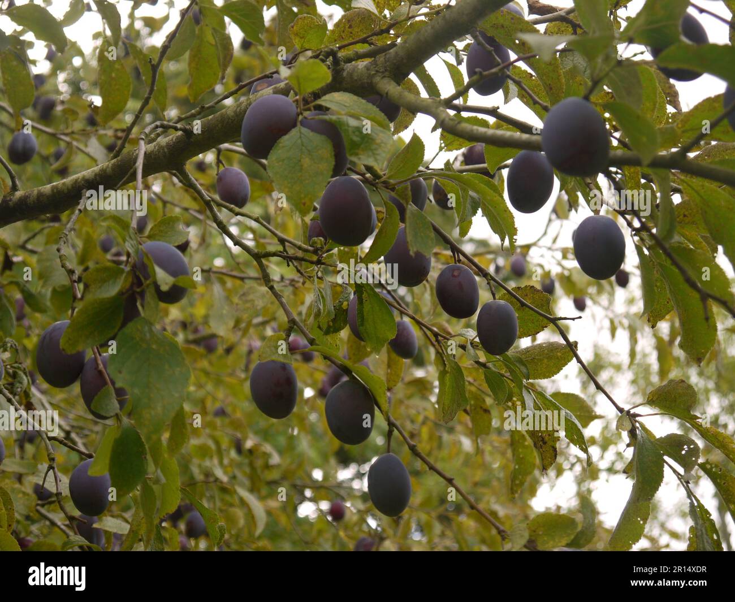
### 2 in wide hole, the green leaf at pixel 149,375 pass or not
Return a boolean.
True

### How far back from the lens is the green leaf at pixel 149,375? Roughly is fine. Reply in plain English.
Approximately 20 in.

